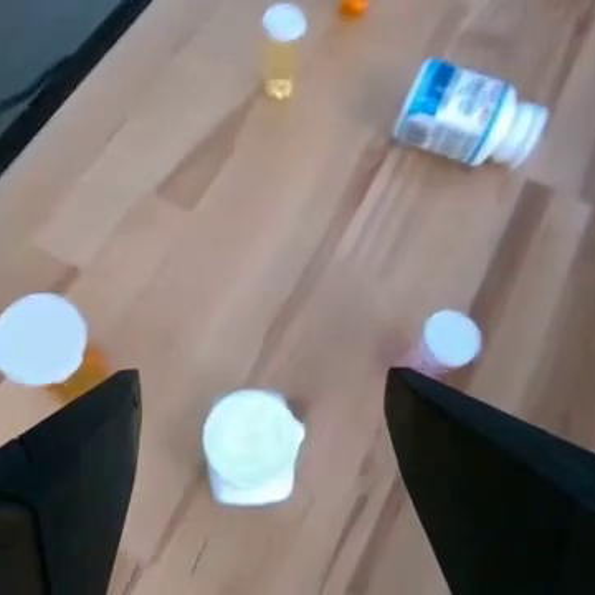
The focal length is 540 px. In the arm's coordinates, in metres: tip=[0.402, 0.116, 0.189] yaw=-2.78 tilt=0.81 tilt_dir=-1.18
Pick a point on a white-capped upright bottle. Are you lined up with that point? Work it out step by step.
White-capped upright bottle: at (253, 445)
Spot straight below the gripper: (258, 466)
Offset right in the picture ≈ -0.002 m
Offset up in the picture ≈ 0.008 m
Picture right, in the arm's axes = (cos(yaw), sin(yaw)) = (cos(-2.78), sin(-2.78)) = (-0.935, -0.354)
Picture up, in the arm's axes = (-sin(yaw), cos(yaw)) = (0.354, -0.935)
Move = offset right × picture right + offset up × picture up = -0.002 × (-0.935, -0.354) + 0.008 × (0.354, -0.935) = (0.005, -0.007) m
Target = tip + move = (0.402, 0.116) + (0.005, -0.007) = (0.407, 0.109) m
Distance to move = √(0.005² + (-0.007)²) = 0.009 m
Lined up (within 0.02 m)? 0.009 < 0.02, so yes
